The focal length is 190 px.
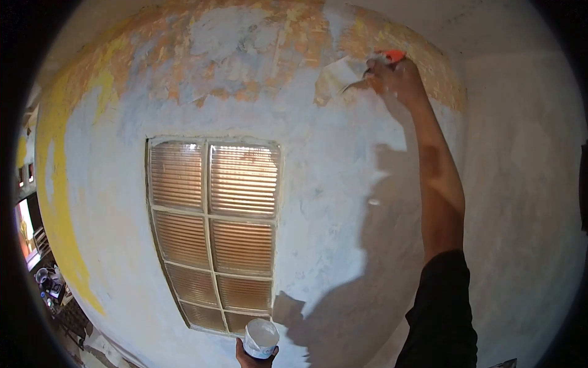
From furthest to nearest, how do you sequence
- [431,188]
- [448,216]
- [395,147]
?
1. [395,147]
2. [431,188]
3. [448,216]

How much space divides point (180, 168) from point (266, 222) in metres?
0.262

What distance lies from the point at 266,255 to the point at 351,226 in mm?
243

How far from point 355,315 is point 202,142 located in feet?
2.489

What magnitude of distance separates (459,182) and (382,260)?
15.27 inches

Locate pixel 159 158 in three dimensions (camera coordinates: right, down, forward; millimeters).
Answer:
(-352, -67, 400)

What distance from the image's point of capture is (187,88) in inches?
13.96

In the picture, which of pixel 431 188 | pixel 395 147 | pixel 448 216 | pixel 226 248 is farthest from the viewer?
pixel 226 248

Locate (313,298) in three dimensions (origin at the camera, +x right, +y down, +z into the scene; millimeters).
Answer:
(57, 357, 515)

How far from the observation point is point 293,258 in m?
0.477

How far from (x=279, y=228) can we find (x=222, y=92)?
349 millimetres

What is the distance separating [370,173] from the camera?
44.2 centimetres

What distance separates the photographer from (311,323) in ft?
1.787

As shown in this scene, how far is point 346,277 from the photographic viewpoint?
0.512m

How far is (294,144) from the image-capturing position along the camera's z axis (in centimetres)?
41.0

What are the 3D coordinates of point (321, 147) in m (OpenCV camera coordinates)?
(0.062, -0.082, 0.418)

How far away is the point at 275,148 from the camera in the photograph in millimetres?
427

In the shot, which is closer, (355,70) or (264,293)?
(355,70)

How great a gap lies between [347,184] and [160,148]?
48.6 cm

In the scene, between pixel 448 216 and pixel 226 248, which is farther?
pixel 226 248

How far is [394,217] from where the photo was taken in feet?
1.578

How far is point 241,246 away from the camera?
19.09 inches

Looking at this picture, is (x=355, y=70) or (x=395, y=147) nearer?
(x=355, y=70)
